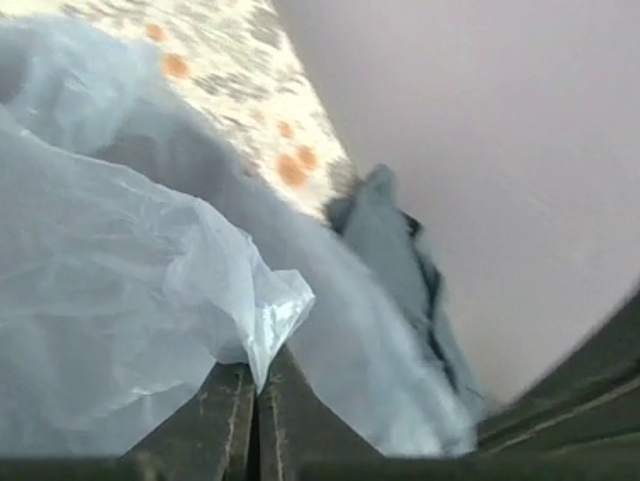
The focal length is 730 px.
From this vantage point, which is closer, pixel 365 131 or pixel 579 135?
pixel 579 135

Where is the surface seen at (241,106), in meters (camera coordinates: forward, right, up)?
(0.760, -0.083, 0.140)

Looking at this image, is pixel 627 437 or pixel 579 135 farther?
pixel 579 135

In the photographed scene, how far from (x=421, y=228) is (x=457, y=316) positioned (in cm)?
12.1

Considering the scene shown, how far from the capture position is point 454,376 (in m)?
0.742

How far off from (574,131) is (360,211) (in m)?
0.239

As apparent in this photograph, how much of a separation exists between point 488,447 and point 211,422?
0.109 metres

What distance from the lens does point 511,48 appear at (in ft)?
2.635

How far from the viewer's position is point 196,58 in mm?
738

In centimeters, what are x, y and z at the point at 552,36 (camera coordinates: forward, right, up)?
(77.7, 24.0, 21.2)

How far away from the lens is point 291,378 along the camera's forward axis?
116 mm

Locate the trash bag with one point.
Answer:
[24,277]

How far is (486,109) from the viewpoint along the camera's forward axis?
0.832 meters

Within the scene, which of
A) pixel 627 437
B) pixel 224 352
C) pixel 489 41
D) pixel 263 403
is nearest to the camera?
pixel 263 403

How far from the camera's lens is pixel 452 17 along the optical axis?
0.833 meters

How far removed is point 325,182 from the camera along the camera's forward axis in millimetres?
809

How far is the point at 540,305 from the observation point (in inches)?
33.09

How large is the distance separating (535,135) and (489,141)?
0.052 m
